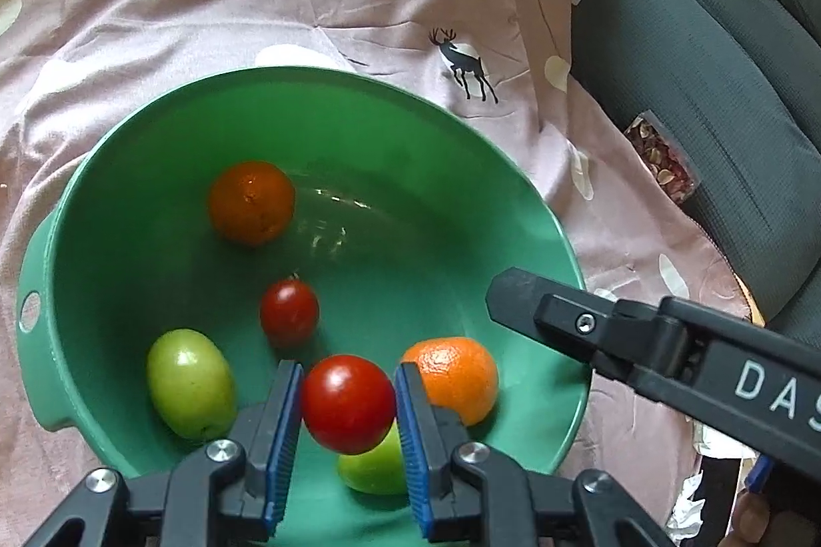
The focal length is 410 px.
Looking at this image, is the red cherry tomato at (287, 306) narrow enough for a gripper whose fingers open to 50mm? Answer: Yes
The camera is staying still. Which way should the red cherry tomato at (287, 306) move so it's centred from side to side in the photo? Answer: Right
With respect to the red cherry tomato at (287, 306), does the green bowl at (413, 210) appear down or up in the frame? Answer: Up
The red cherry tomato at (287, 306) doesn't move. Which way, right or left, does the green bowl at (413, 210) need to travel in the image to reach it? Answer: Left
